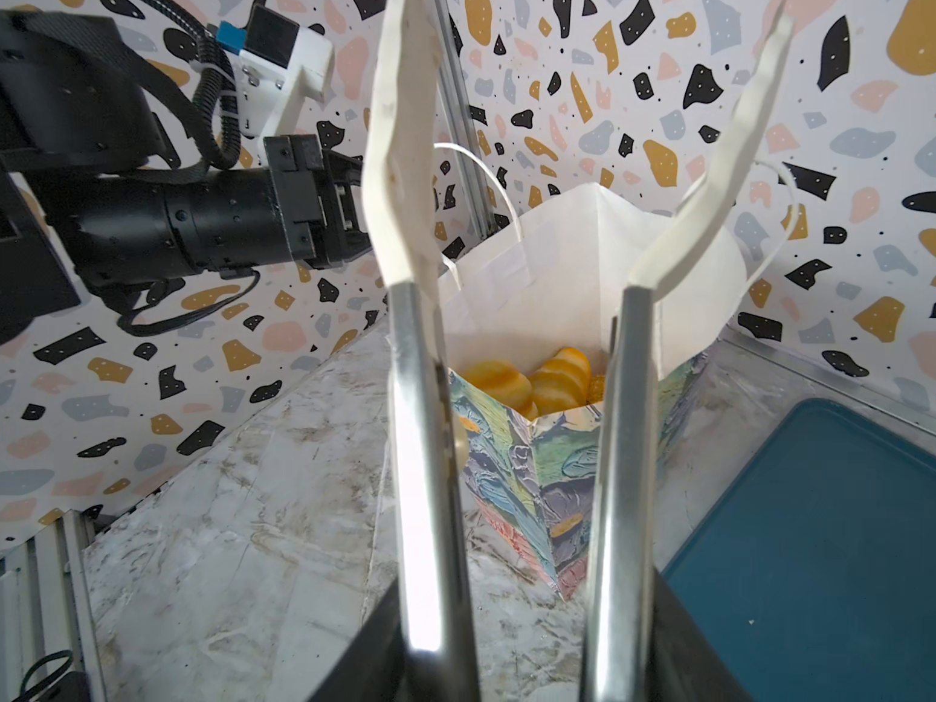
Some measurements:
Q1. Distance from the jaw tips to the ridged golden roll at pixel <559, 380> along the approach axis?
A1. 24.9 centimeters

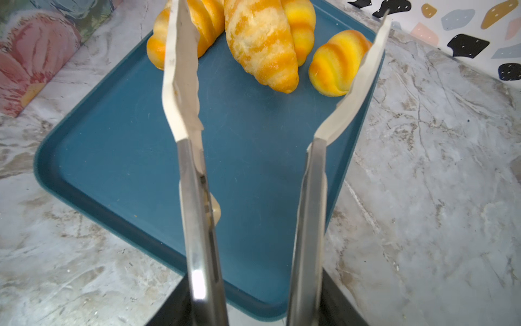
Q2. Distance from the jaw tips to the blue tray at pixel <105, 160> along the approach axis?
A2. 9.9 centimeters

